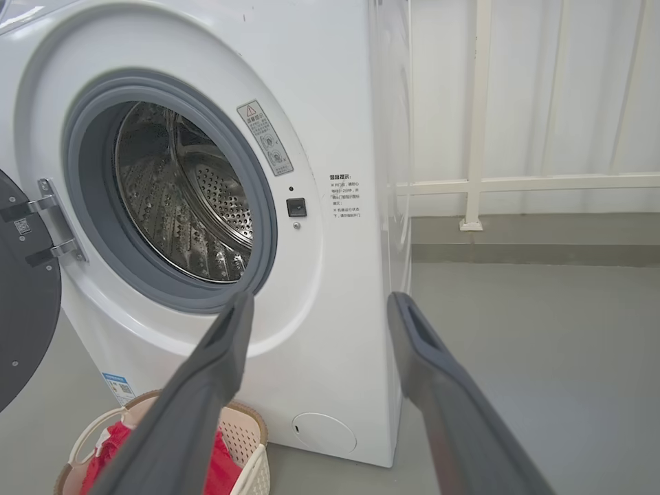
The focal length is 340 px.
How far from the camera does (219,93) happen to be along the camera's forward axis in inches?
12.89

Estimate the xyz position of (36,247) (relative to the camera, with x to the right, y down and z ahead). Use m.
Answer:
(-0.410, 0.000, 0.435)

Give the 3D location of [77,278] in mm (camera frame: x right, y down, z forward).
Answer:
(-401, 50, 504)

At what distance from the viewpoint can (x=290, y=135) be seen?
0.33 meters

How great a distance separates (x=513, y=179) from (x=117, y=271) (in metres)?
1.01

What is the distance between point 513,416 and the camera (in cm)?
56.8

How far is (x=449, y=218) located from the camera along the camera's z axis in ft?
3.78

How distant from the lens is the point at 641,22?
778 mm

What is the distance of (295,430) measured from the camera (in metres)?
0.51

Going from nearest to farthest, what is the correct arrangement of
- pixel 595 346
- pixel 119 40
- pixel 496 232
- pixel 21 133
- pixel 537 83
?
1. pixel 119 40
2. pixel 21 133
3. pixel 595 346
4. pixel 537 83
5. pixel 496 232

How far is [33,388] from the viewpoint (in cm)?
75.4

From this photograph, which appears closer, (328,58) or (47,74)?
(328,58)

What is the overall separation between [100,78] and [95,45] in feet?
0.11

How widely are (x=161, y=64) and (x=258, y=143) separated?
0.13m

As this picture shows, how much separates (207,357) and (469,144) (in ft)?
3.38

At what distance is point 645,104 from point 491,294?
2.030 feet

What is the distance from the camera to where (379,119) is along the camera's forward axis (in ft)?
0.98

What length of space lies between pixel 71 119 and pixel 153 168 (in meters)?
0.20

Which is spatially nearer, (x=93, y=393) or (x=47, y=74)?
(x=47, y=74)

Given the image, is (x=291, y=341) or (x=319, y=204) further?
(x=291, y=341)

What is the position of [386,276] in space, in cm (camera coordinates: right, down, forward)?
(6.0, 3.2, 36.4)

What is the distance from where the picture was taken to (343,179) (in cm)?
31.4

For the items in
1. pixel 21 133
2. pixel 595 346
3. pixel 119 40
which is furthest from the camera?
pixel 595 346
